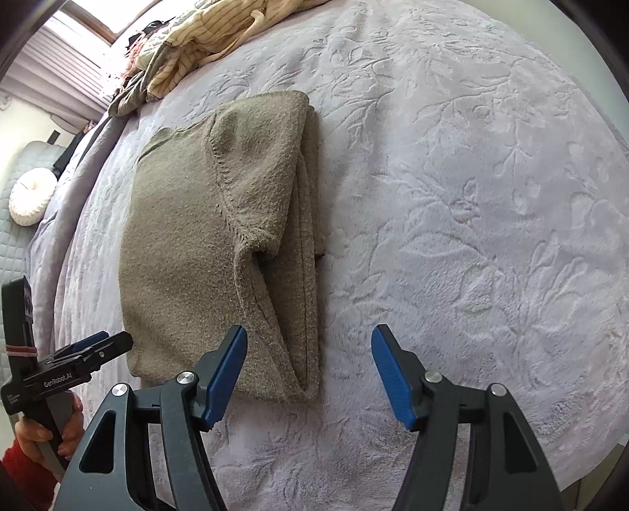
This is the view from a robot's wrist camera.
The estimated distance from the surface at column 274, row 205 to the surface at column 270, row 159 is 4.1 centimeters.
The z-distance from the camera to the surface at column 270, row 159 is 15.8 centimeters.
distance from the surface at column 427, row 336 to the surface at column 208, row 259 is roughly 14.9 centimeters
